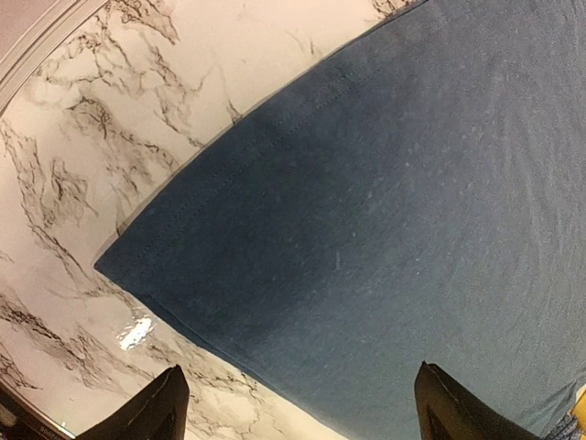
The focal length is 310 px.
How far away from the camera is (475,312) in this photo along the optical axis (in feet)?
0.674

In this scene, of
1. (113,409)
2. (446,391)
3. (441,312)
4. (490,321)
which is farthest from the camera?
(490,321)

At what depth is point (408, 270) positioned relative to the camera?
0.581ft

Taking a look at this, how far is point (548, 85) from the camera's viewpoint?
7.13 inches

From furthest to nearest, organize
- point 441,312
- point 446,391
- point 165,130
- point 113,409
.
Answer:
point 441,312 → point 113,409 → point 165,130 → point 446,391

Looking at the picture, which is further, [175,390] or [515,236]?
[515,236]

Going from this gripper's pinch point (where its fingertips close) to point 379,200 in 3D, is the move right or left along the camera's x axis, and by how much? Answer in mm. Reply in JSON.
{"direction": "right", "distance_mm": 42}

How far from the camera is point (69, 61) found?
0.105 meters

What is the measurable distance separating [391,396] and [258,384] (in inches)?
4.15

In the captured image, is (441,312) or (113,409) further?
(441,312)

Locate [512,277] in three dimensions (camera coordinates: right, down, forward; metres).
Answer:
(0.176, 0.042, 0.210)

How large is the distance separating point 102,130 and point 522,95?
0.884 ft

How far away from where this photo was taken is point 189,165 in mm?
133

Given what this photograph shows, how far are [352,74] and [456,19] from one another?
92mm

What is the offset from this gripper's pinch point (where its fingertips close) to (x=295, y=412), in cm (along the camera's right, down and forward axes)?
(-0.3, 7.2, 8.9)

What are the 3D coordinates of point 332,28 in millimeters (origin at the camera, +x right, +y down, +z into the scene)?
(17, -100, 134)

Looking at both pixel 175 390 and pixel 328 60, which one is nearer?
pixel 175 390

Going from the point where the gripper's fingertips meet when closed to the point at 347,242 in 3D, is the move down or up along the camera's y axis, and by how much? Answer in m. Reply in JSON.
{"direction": "up", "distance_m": 0.044}

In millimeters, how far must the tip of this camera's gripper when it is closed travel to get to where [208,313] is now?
76

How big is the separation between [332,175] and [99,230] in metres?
0.119

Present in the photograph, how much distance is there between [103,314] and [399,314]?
0.174m

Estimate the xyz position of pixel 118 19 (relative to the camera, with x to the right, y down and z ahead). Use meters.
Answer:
(-0.086, -0.098, 0.107)

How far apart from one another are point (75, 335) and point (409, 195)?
0.673 ft

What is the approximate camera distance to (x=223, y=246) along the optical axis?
146 mm

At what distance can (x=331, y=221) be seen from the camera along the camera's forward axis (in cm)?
15.7

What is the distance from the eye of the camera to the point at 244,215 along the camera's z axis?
145 mm

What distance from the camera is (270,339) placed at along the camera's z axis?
164mm
